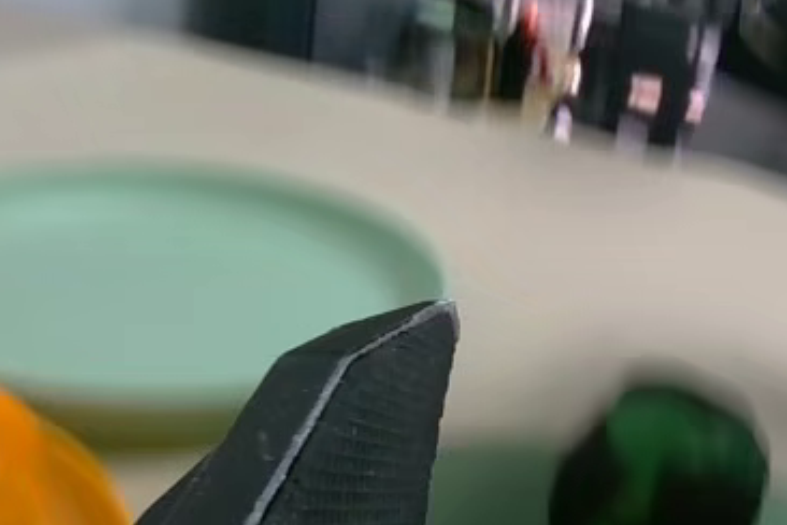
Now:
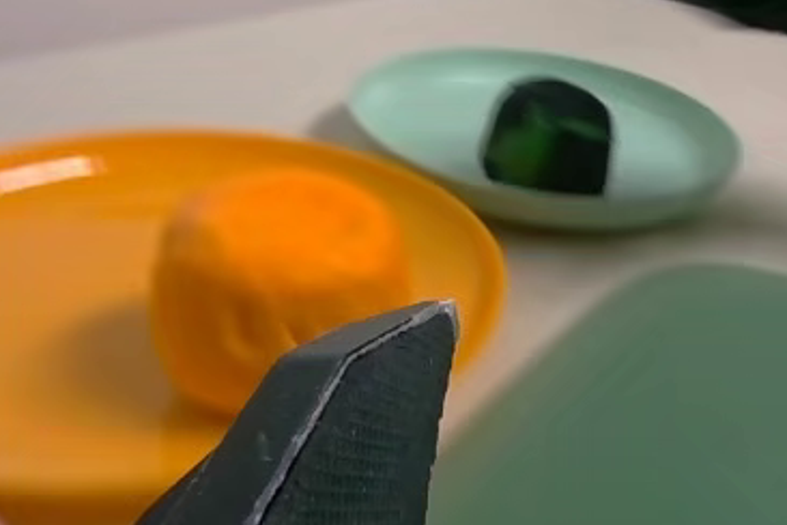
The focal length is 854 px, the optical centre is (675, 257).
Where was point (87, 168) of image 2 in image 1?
out of view
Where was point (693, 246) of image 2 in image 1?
hidden
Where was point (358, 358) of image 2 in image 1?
on the gripper
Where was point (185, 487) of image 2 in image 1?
on the gripper
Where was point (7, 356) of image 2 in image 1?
out of view
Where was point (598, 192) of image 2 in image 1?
hidden
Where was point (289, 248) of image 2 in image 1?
out of view
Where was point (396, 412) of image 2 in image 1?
on the gripper
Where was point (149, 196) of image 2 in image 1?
out of view
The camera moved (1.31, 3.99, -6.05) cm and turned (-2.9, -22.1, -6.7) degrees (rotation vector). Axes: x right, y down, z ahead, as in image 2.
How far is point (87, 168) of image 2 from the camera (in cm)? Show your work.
Same point in image 1: out of view, so can't triangulate
Estimated depth ≈ 30.4 cm
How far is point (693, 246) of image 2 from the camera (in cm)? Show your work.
Same point in image 1: hidden, so can't triangulate
Estimated depth ≈ 37.6 cm
